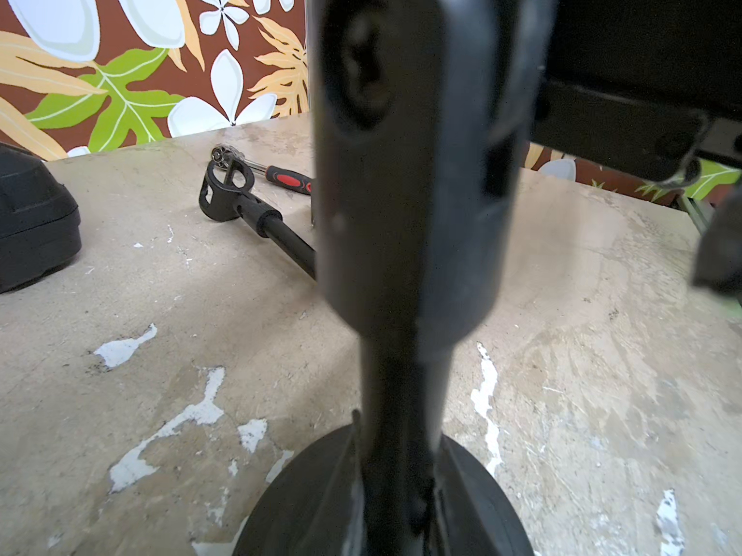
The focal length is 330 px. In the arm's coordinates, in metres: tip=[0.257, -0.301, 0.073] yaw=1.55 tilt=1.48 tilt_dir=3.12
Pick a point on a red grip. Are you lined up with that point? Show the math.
Red grip: at (285, 178)
Going straight down, the gripper lands at: (383, 544)
Gap right in the image ≈ -0.128 m
Gap up in the image ≈ 0.308 m
Image right, in the arm's axes = (cos(yaw), sin(yaw)) = (cos(1.55), sin(1.55)) = (0.021, 1.000)
Image up, in the arm's axes = (-sin(yaw), cos(yaw)) = (-1.000, 0.021)
Move = gap right × image right + gap up × image up = -0.128 × (0.021, 1.000) + 0.308 × (-1.000, 0.021) = (-0.311, -0.122) m
Target = tip + move = (0.257, -0.301) + (-0.311, -0.122) = (-0.054, -0.423) m
Length of the move = √((-0.311)² + (-0.122)²) = 0.334 m
Lined up (within 0.02 m)? 0.334 ≥ 0.02, so no
